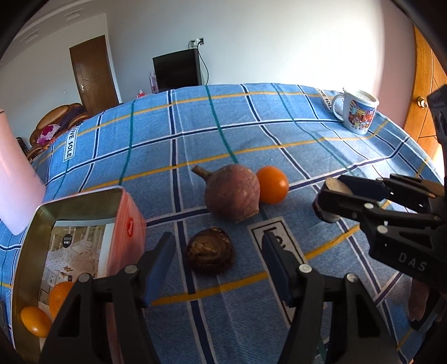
Quick one: the open tin at x=84, y=204 or the table at x=251, y=125, which is farther out from the camera?
Answer:
table
Quick one: the orange at x=272, y=184 or the dark brown fruit at x=210, y=250, which is farther out from the camera?
Answer:
orange
Can you estimate how wide the dark brown fruit at x=210, y=250 actually is, in centimeters?
Answer:
3.5
Between the dark brown fruit at x=210, y=250 and the open tin at x=84, y=204, what's the distance, in centimeters?
Answer:
13.9
